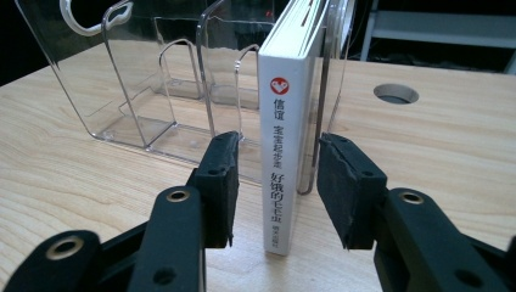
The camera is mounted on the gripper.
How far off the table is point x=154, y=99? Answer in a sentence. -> Point x=154, y=99 is 1.8 inches above the table.
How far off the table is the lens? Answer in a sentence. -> The lens's height over the table is 6.5 inches.
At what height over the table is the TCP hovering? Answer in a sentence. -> The tool tip's height over the table is 3.5 inches.
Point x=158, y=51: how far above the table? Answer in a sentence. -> Relative to the table, the height of point x=158, y=51 is 3.2 inches.
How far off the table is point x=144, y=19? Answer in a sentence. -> Point x=144, y=19 is 4.4 inches above the table.
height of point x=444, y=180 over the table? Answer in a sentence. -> Measured up from the table, point x=444, y=180 is at 0.0 inches.
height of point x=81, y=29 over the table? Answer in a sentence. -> Relative to the table, the height of point x=81, y=29 is 4.0 inches.
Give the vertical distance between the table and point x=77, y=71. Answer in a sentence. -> Relative to the table, the height of point x=77, y=71 is 2.7 inches.
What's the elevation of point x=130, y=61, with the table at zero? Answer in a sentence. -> Relative to the table, the height of point x=130, y=61 is 3.5 inches.
